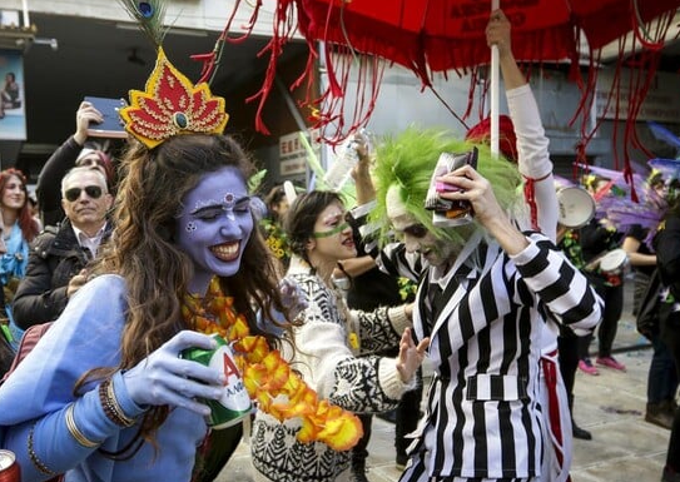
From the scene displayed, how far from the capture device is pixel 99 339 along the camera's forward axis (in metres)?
1.20

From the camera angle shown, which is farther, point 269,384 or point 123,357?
point 269,384

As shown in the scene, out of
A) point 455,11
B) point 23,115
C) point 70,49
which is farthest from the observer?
point 70,49

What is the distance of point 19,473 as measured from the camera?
1.03 metres

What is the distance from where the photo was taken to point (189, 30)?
8027mm

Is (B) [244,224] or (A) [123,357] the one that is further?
(B) [244,224]

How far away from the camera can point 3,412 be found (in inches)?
44.6

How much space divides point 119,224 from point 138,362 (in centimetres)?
38

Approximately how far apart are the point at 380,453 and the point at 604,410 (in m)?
2.09

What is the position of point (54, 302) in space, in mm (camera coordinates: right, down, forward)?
(-1272, 273, 2617)

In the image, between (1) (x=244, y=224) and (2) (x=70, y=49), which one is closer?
(1) (x=244, y=224)

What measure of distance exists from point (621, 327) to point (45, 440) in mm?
8176

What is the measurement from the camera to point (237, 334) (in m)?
1.53

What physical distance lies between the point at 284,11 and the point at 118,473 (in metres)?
1.28

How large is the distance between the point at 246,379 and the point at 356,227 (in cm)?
159

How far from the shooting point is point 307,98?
2.05 m

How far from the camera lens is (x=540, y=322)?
74.4 inches

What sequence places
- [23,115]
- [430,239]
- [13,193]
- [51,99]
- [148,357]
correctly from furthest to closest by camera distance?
[51,99] → [23,115] → [13,193] → [430,239] → [148,357]

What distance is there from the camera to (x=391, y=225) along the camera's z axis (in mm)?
2108

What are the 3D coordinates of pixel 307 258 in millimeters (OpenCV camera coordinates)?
(-139, 75, 2522)

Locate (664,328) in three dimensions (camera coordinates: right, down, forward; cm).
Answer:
(193, 52, 356)

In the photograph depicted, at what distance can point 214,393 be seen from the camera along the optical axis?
1.06 meters

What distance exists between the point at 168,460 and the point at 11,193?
3.56m
